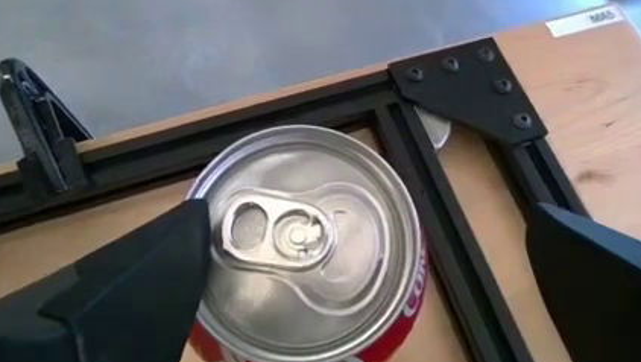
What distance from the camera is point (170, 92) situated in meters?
1.21

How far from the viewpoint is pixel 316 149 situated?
115mm

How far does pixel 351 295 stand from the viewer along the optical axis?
0.11 meters

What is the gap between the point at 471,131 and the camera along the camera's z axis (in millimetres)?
249

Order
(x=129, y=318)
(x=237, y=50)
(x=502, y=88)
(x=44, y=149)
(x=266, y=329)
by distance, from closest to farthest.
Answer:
(x=129, y=318), (x=266, y=329), (x=44, y=149), (x=502, y=88), (x=237, y=50)

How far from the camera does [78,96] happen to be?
3.901 ft

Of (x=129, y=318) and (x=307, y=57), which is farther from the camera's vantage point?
(x=307, y=57)

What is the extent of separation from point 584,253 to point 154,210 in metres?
0.19

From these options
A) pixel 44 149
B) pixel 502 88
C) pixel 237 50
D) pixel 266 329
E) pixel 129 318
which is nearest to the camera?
pixel 129 318

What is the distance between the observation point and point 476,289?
217mm

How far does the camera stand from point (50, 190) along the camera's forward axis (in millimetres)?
209

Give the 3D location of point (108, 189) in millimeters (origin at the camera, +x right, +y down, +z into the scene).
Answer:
(-95, 4, 221)

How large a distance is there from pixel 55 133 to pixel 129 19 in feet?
3.95

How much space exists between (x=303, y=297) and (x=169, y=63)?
124.0 cm

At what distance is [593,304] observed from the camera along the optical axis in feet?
0.29

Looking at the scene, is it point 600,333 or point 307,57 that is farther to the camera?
point 307,57

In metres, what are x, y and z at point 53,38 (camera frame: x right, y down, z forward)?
(-0.681, -0.363, 1.239)

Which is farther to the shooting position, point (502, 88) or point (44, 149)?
point (502, 88)

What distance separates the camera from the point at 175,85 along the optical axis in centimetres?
122.0

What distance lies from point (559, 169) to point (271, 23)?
3.847ft

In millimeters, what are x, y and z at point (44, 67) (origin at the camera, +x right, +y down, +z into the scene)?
(-684, -281, 1208)

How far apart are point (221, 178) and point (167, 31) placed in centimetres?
128.1

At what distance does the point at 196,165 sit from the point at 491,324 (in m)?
0.15
